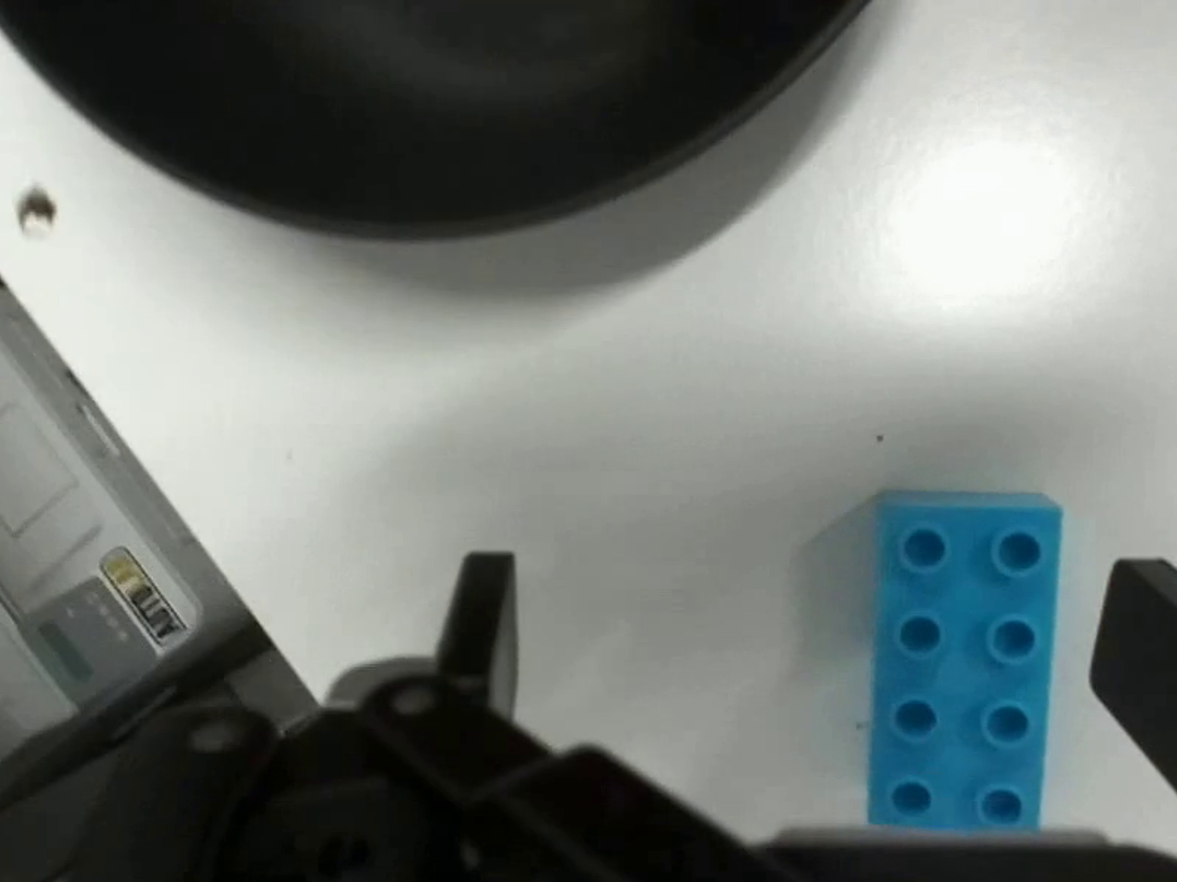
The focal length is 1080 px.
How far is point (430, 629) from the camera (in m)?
0.248
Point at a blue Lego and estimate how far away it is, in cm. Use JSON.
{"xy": [964, 661], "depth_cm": 20.3}
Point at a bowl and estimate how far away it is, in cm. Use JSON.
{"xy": [426, 164], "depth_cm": 18.9}
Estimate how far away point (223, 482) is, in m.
0.254
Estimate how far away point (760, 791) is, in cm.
23.6
